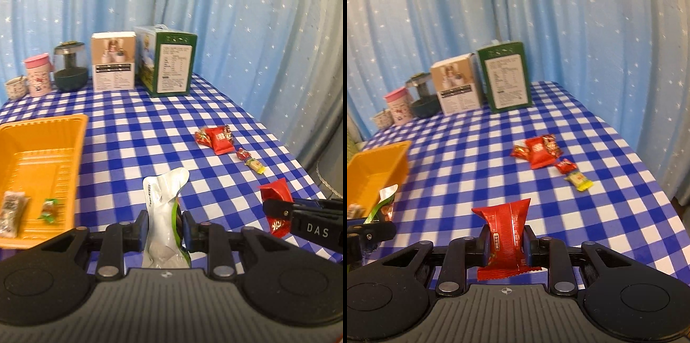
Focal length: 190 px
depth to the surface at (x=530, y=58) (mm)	731
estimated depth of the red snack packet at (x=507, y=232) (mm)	131
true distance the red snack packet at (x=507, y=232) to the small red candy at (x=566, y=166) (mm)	238
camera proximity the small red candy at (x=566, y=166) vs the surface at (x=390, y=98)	small red candy at (x=566, y=166)
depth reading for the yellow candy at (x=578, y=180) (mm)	321
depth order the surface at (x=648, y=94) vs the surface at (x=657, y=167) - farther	surface at (x=657, y=167)
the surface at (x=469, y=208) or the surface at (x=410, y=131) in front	surface at (x=469, y=208)
